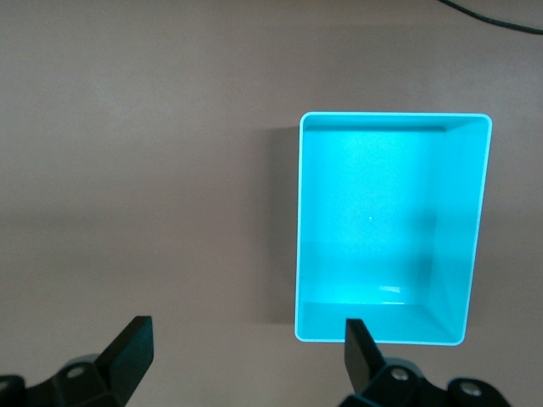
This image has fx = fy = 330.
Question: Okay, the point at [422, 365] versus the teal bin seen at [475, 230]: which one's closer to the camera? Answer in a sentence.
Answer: In the depth comparison of the point at [422, 365] and the teal bin seen at [475, 230], the closer one is the teal bin seen at [475, 230].

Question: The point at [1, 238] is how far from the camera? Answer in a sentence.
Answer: The z-distance from the camera to the point at [1, 238] is 52.7cm.

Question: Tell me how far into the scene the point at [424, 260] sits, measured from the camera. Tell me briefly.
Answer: The point at [424, 260] lies at roughly 50.5cm from the camera.

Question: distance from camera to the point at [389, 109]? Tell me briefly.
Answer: The point at [389, 109] lies at roughly 46.7cm from the camera.

